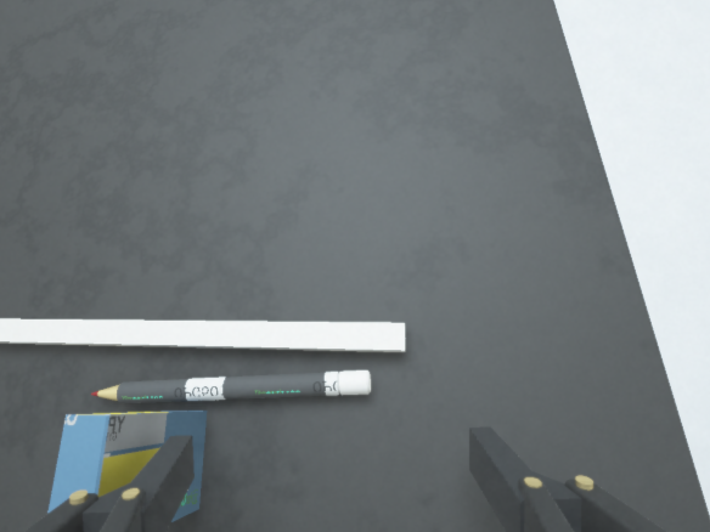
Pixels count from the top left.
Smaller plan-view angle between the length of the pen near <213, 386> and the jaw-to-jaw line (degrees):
0
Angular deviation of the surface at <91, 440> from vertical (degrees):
90
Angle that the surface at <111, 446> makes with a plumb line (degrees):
1
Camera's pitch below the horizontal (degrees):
71
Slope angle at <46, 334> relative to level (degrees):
0
